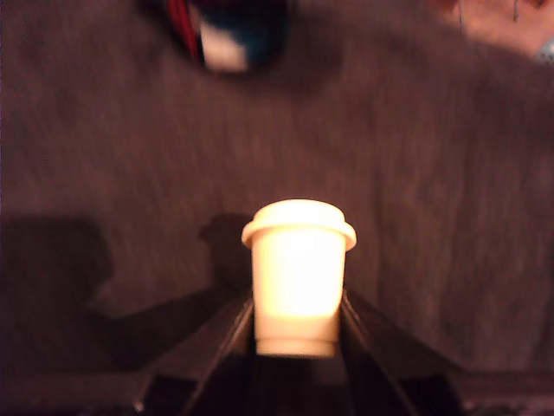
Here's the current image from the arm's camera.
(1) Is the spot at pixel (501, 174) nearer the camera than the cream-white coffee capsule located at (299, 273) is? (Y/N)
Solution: N
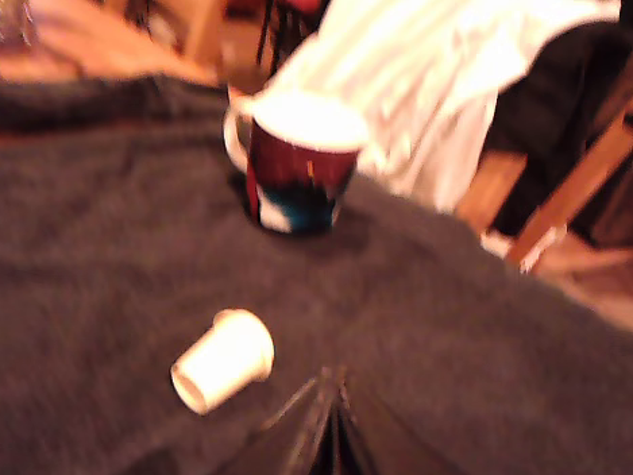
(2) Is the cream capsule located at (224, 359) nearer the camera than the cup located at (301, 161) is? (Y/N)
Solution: Y
